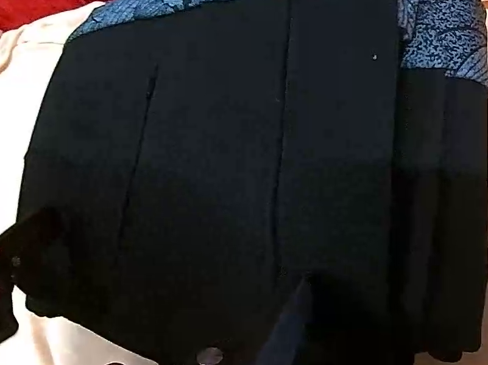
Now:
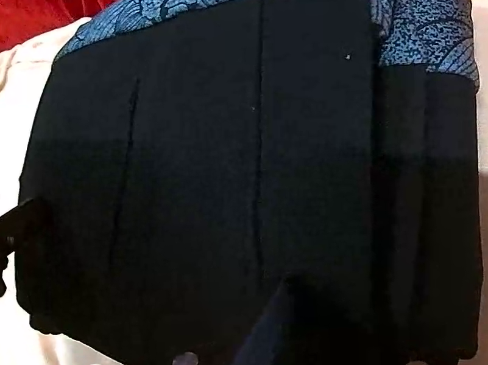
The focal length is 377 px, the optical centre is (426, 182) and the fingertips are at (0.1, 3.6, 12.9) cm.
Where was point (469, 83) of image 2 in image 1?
[484, 89]
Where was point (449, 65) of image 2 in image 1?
[466, 71]
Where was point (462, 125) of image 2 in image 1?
[477, 130]
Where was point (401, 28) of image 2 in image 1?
[423, 33]
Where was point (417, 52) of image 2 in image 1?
[438, 57]
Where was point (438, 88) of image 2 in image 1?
[456, 93]
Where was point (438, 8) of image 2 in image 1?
[457, 16]
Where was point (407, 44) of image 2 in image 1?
[428, 49]
